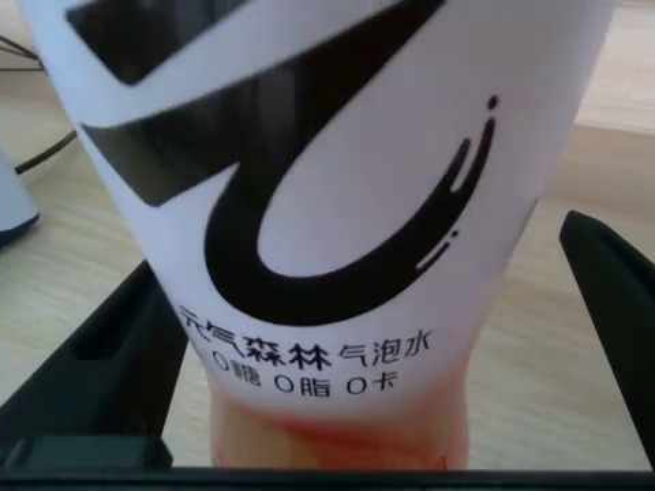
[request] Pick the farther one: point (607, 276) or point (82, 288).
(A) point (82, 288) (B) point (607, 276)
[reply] (A)
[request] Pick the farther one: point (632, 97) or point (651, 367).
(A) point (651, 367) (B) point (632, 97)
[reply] (B)
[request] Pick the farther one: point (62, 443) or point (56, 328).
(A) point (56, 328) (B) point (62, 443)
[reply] (A)
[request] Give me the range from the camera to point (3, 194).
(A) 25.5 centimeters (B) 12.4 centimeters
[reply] (A)
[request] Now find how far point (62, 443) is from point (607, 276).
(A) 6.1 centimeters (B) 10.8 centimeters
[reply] (B)
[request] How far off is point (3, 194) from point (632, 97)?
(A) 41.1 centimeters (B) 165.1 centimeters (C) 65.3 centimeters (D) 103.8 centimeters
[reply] (A)
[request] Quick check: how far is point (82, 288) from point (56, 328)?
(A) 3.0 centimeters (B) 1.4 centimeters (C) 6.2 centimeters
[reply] (A)
